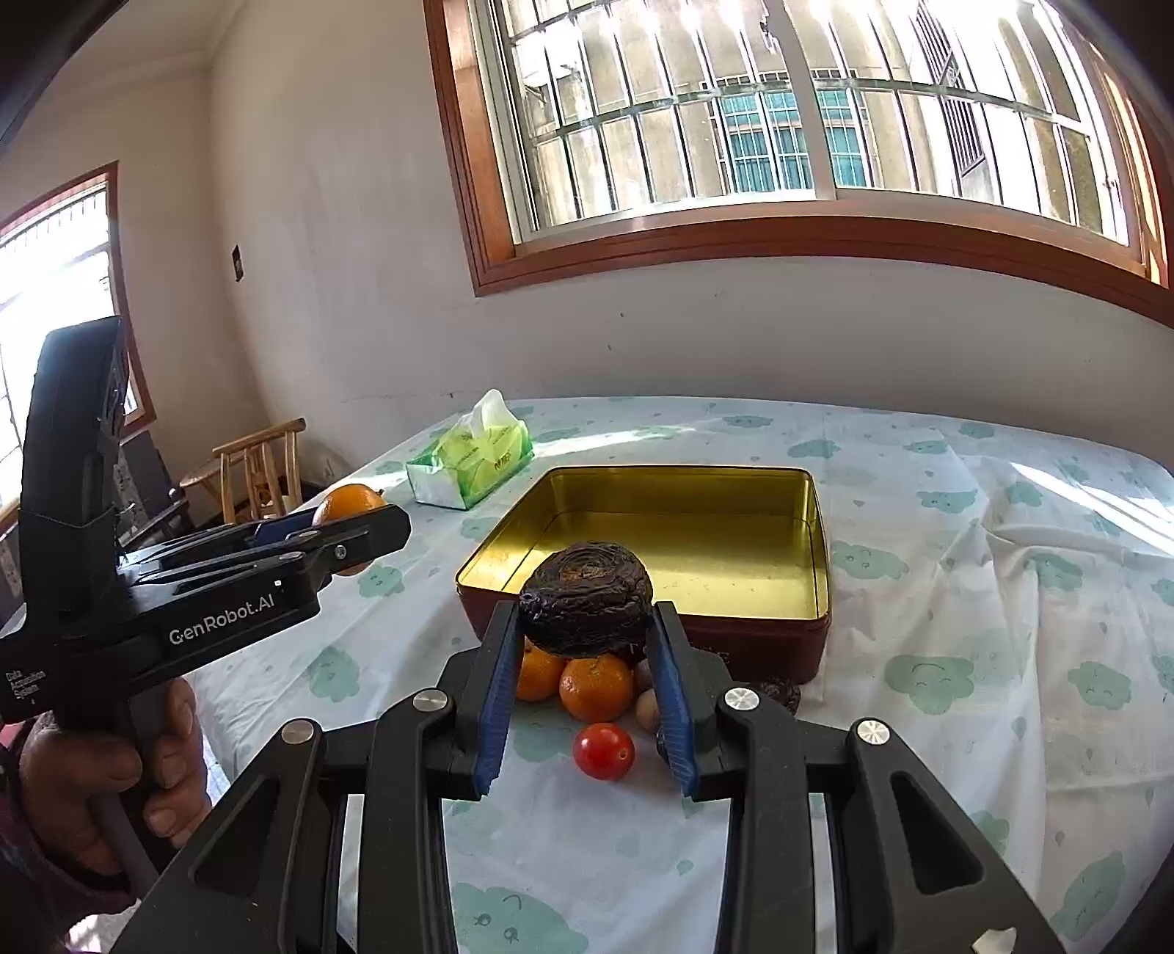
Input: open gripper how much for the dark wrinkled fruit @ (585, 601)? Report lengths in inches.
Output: 1.3 inches
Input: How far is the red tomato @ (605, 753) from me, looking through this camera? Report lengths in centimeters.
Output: 19.0 centimeters
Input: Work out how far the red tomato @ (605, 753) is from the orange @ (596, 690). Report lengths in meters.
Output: 0.038 meters
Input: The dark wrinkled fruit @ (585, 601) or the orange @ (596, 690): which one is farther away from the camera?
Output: the orange
